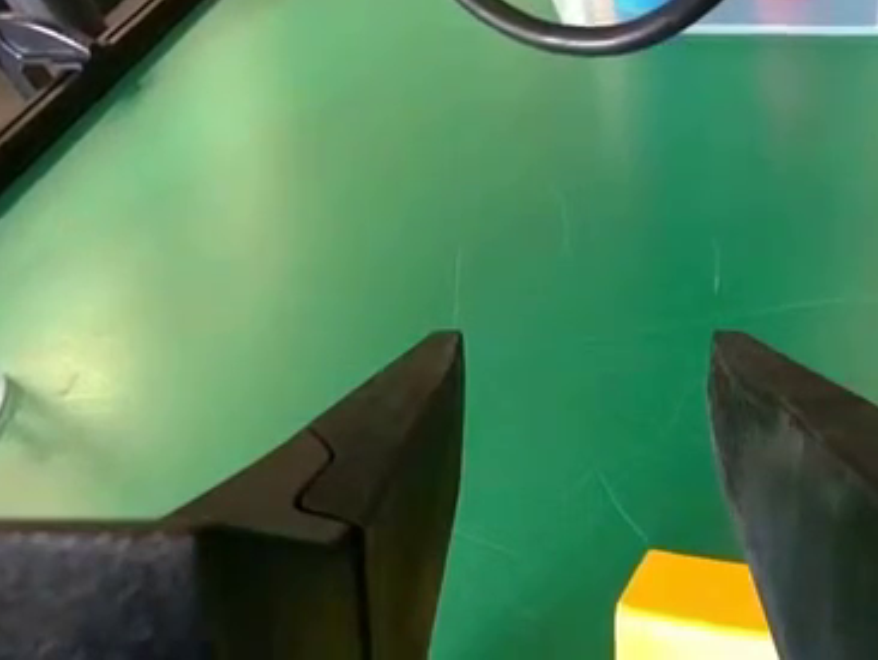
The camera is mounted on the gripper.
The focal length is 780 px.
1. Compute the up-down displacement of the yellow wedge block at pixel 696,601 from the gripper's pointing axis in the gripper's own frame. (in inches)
2.4 in down
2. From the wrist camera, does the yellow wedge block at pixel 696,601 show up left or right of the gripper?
right
